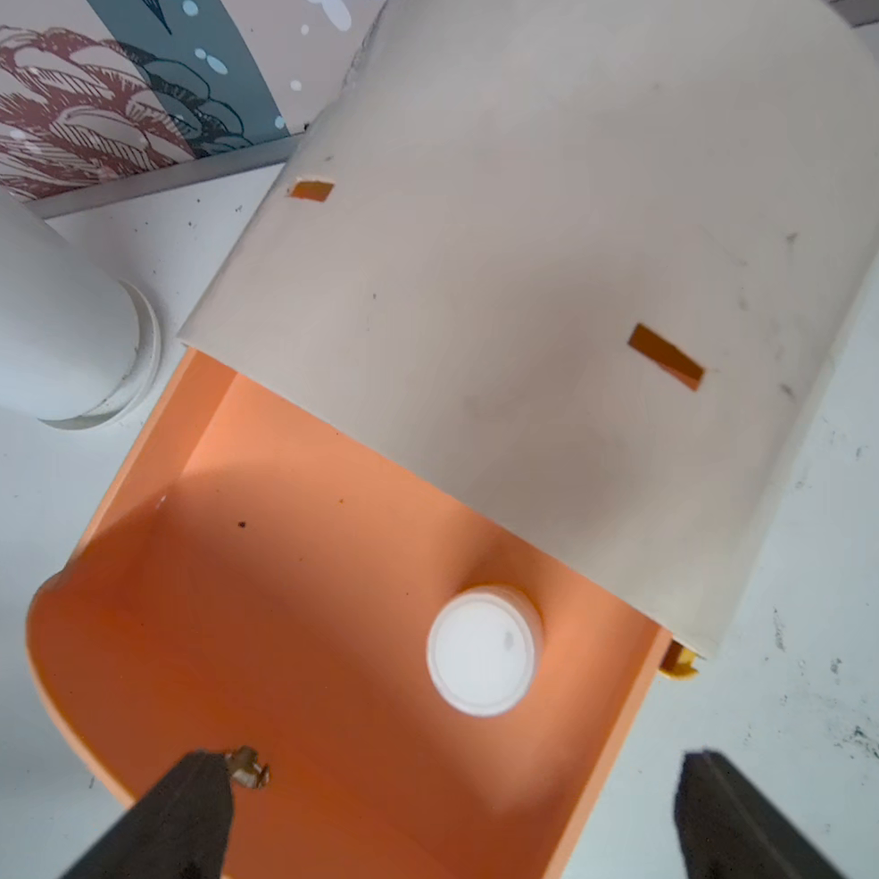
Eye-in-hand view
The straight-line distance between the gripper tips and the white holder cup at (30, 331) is 373 mm.
